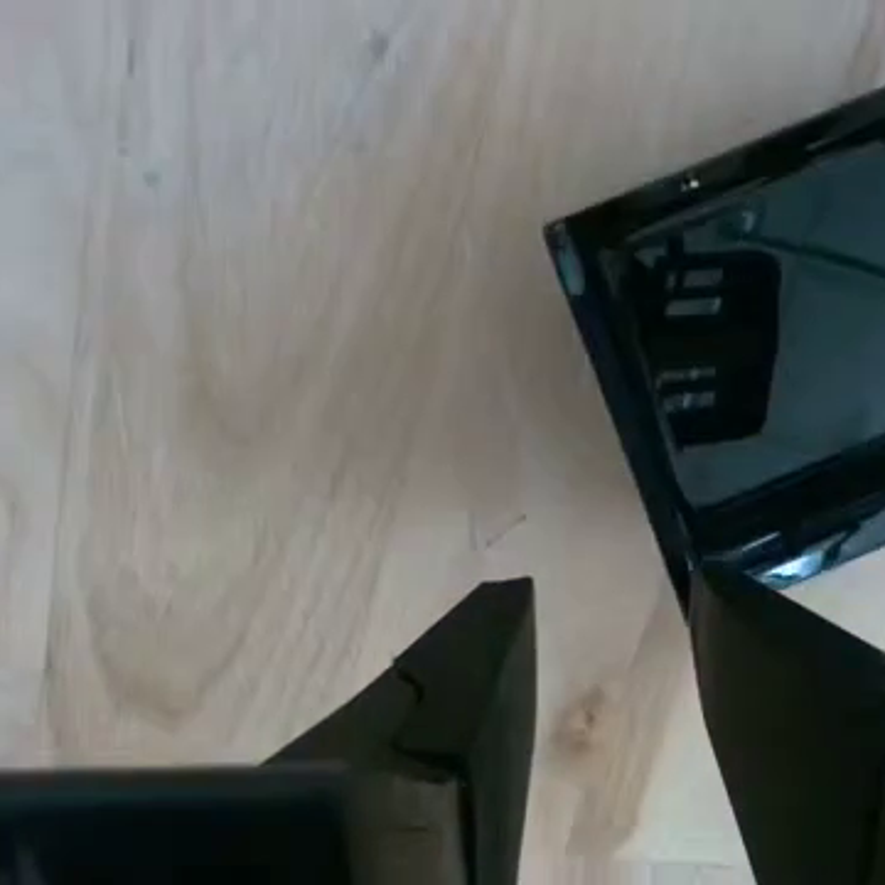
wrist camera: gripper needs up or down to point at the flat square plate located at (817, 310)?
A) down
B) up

B

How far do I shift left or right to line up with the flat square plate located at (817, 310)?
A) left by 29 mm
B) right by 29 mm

B

